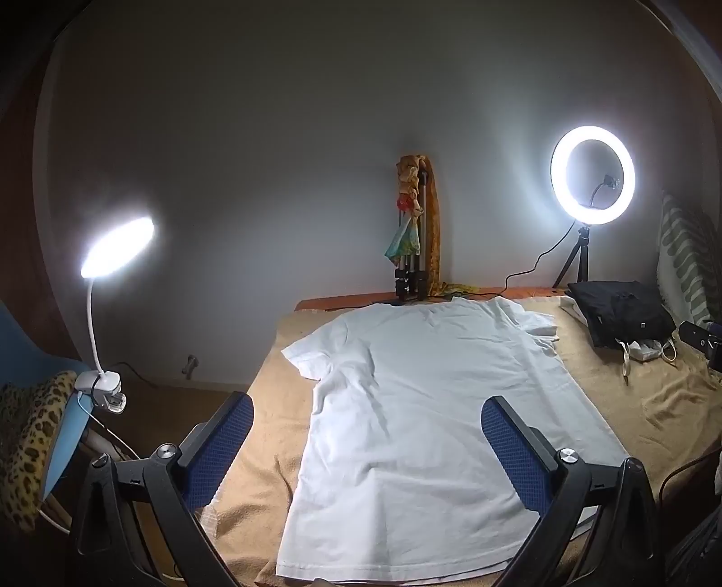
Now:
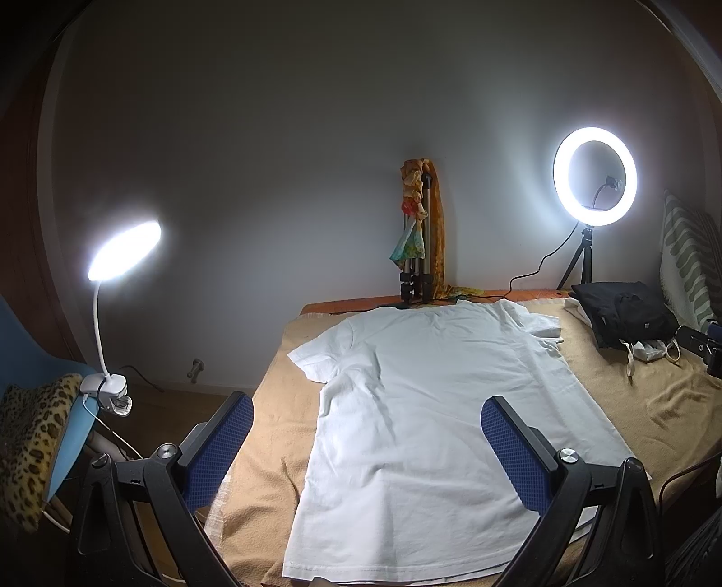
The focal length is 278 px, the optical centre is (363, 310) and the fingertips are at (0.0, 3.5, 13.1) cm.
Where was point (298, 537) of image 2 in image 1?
[292, 535]
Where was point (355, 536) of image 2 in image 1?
[349, 535]
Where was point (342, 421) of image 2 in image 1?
[336, 418]
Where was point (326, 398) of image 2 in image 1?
[319, 395]
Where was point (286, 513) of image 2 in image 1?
[279, 511]
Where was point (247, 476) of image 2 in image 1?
[240, 473]
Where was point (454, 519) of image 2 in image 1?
[448, 517]
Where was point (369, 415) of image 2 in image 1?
[363, 412]
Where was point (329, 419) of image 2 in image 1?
[322, 416]
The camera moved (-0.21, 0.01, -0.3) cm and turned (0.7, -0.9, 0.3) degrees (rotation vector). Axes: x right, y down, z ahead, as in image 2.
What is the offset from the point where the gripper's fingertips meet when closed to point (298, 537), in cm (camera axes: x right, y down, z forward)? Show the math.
Match in image 1: (292, 535)
Lens distortion: too large to triangulate
Estimated depth ≈ 19.5 cm
Right of the camera ≈ -6.3 cm
Down from the camera ≈ 21.8 cm
From the fingertips = (right, down, depth) - fingertips = (-6.3, 21.8, 19.5) - (0.0, 3.5, 13.1) = (-6.3, 18.3, 6.4) cm
Between the fingers? no
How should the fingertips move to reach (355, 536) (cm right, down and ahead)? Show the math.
Match in image 1: (349, 535)
Lens distortion: too large to triangulate
Estimated depth ≈ 19.8 cm
Right of the camera ≈ -0.8 cm
Down from the camera ≈ 21.5 cm
From the fingertips = (right, down, depth) - fingertips = (-0.8, 21.5, 19.8) - (0.0, 3.5, 13.1) = (-0.8, 18.0, 6.7) cm
Between the fingers? no
